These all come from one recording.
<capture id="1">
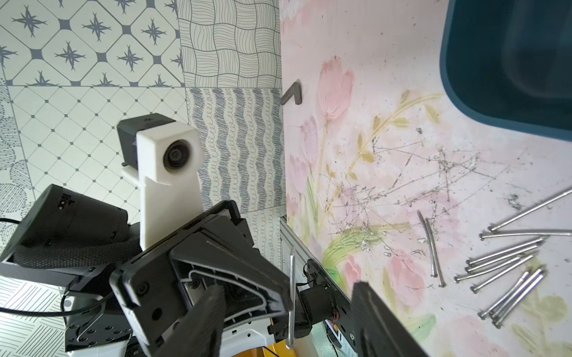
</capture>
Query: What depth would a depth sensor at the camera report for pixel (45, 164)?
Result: Looks like 20.7 inches.
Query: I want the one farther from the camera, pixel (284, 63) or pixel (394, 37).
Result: Pixel (284, 63) lies farther out.
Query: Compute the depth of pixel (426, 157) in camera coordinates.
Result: Estimated at 11.0 inches.
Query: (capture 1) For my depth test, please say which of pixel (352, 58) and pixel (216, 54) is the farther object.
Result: Pixel (216, 54) is further.
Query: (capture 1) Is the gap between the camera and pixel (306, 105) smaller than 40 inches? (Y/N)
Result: Y
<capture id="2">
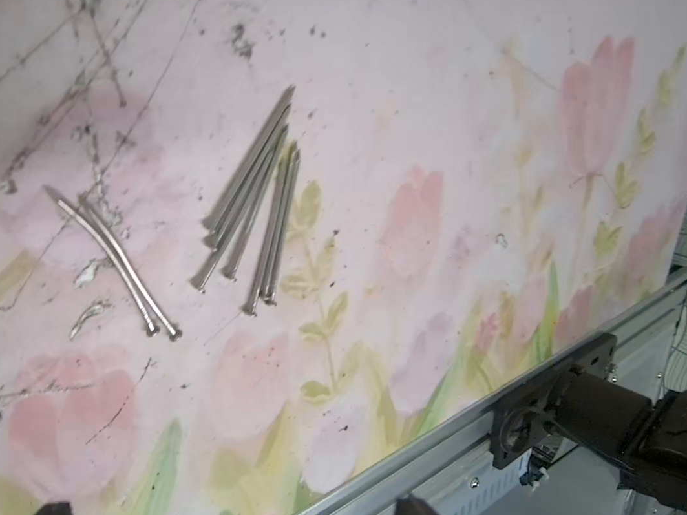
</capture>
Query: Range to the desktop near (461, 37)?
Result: Roughly 11.1 inches from the viewpoint.
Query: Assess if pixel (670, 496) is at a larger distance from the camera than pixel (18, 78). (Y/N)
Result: Y
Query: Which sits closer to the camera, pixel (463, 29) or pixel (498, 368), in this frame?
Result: Looks like pixel (463, 29).
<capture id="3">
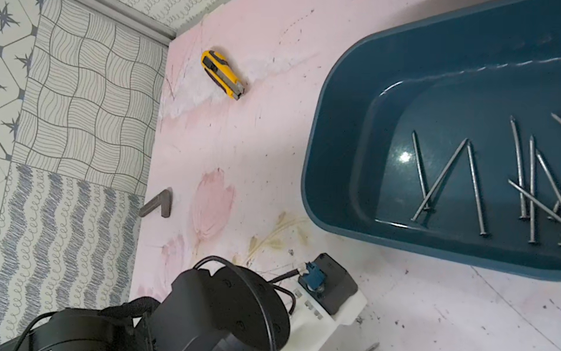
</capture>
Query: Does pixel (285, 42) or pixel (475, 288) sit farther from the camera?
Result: Pixel (285, 42) lies farther out.
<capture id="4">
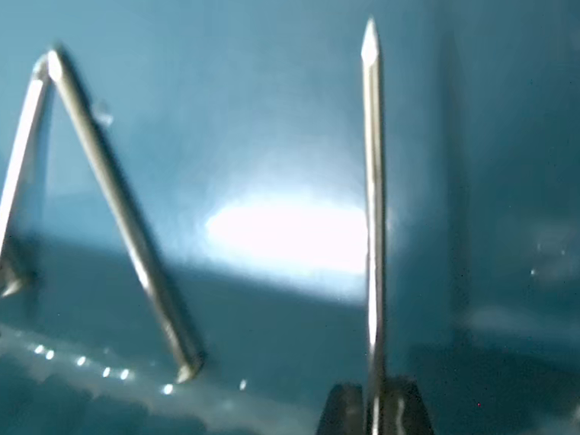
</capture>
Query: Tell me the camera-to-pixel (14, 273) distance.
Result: The depth is 5.6 inches.
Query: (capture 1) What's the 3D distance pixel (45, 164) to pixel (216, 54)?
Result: They're about 18.1 inches apart.
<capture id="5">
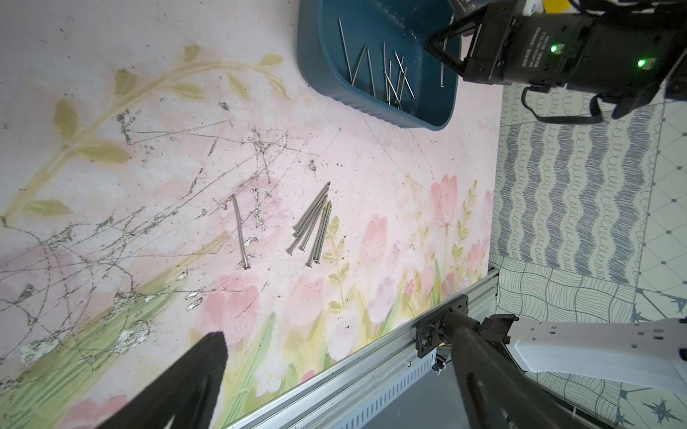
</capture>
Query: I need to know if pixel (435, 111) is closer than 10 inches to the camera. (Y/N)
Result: N
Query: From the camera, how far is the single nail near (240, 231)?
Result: Estimated at 9.8 inches.
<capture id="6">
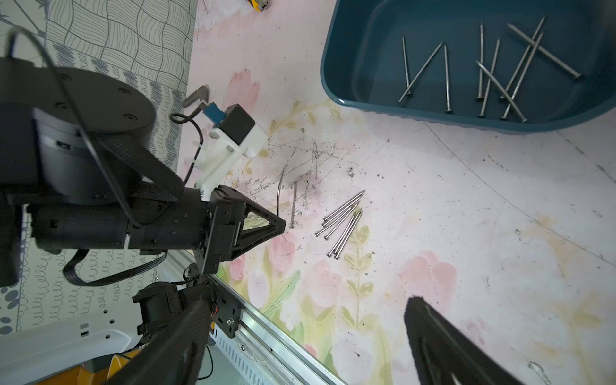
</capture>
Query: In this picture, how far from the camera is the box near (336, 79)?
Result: Somewhere near 11.0 inches.
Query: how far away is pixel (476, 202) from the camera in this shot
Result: About 8.8 inches from the camera.
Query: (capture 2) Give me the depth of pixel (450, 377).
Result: The depth is 14.7 inches.
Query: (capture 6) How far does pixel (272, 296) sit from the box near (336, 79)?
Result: About 13.5 inches, straight-line.
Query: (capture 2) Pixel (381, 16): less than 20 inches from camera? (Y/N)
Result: Y
